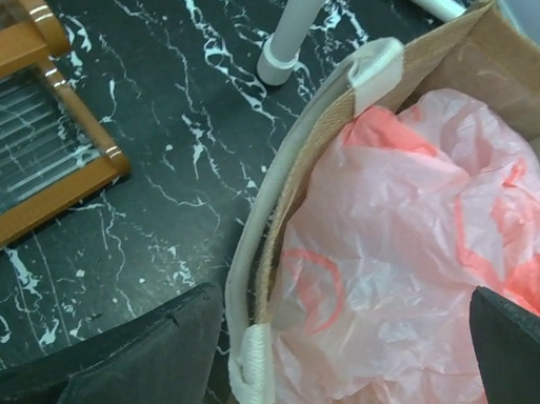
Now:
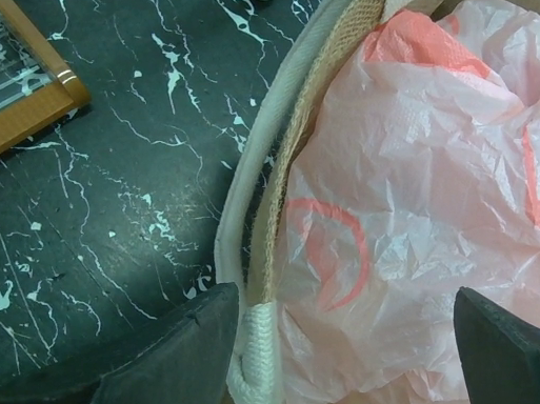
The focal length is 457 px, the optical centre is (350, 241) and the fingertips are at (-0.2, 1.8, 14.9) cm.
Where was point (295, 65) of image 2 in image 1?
[293, 142]
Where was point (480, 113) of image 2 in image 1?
[425, 184]
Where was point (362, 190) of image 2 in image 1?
[339, 243]
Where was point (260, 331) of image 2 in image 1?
[255, 344]
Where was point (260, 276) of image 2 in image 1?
[257, 305]
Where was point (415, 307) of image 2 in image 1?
[374, 330]
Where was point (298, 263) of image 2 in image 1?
[290, 299]
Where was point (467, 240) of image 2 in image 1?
[417, 279]
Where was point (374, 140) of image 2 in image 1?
[346, 205]
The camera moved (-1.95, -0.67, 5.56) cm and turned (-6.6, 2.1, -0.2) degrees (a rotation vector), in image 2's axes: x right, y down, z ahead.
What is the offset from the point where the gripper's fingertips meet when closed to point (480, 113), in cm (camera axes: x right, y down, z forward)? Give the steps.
In image 1: (425, 184)
Lens distortion: small
Without the rotation = (425, 184) rotated by (6.6, -2.1, 0.2) degrees = (410, 130)
Parallax in x = 410 - 480 = -70 px
Pixels from centre = 410 - 350 = 60 px
Depth = (focal length * move right - pixels from centre * move ahead) / parallax = (457 * (-1.95) - 60 * 5.56) / (-70) = (-891.15 - 333.6) / (-70) = -1224.75 / (-70) = 17.5 cm
Right of the camera = (x - centre x) * depth / focal length = (480 - 350) * 17.5 / 457 = 5.0 cm
Down from the camera = (y - centre y) * depth / focal length = (113 - 241) * 17.5 / 457 = -4.9 cm
From the fingertips = (right, down, depth) - fingertips = (5.0, -4.9, 17.5) - (-0.2, 1.8, 14.9) = (5.2, -6.7, 2.6) cm
Between the fingers? no
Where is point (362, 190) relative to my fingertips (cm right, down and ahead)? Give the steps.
In image 1: (339, 243)
Lens distortion: small
Without the rotation = (339, 243) rotated by (6.6, -2.1, 0.2) degrees = (322, 190)
Parallax in x = 322 - 362 = -40 px
Pixels from centre = 322 - 350 = -28 px
Depth = (focal length * move right - pixels from centre * move ahead) / parallax = (457 * (-1.95) - (-28) * 5.56) / (-40) = (-891.15 - (-155.68)) / (-40) = -735.47 / (-40) = 18.4 cm
Right of the camera = (x - centre x) * depth / focal length = (362 - 350) * 18.4 / 457 = 0.5 cm
Down from the camera = (y - centre y) * depth / focal length = (190 - 241) * 18.4 / 457 = -2.1 cm
From the fingertips = (right, down, depth) - fingertips = (0.5, -2.1, 18.4) - (-0.2, 1.8, 14.9) = (0.7, -3.9, 3.5) cm
Between the fingers? no
